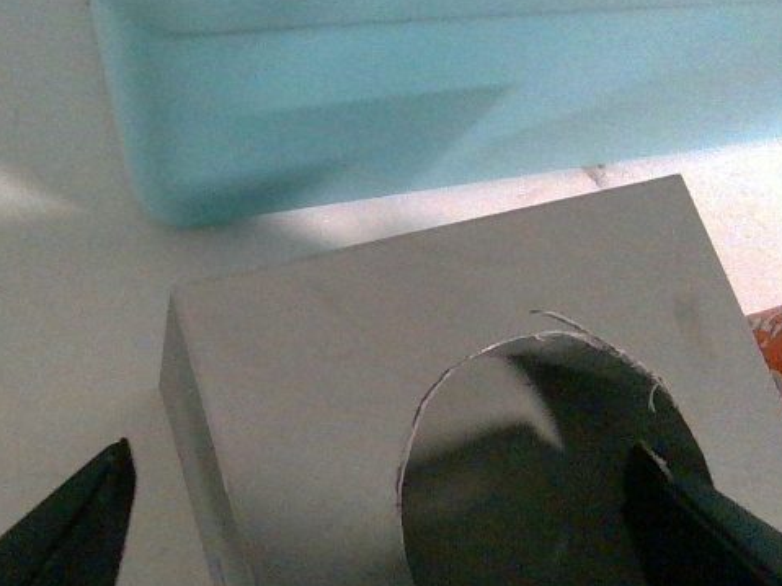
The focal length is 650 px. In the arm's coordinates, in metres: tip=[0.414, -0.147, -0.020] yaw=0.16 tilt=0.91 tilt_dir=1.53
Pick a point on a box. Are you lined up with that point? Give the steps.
Box: pixel (327, 377)
Where the gripper would land if lowered straight down: (363, 450)
Error right in the picture ~ -0.012 m
Error up in the picture ~ 0.006 m
Picture right, in the arm's axes = (cos(yaw), sin(yaw)) = (cos(0.16), sin(0.16)) = (0.987, 0.159)
Picture up, in the arm's axes = (-sin(yaw), cos(yaw)) = (-0.159, 0.987)
Move = error right * picture right + error up * picture up = -0.012 * (0.987, 0.159) + 0.006 * (-0.159, 0.987) = (-0.013, 0.004) m
Target = tip + move = (0.414, -0.147) + (-0.013, 0.004) = (0.401, -0.143) m
Distance to move = sqrt((-0.013)**2 + 0.004**2) = 0.014 m
Lined up (within 0.02 m)? 0.014 < 0.02, so yes
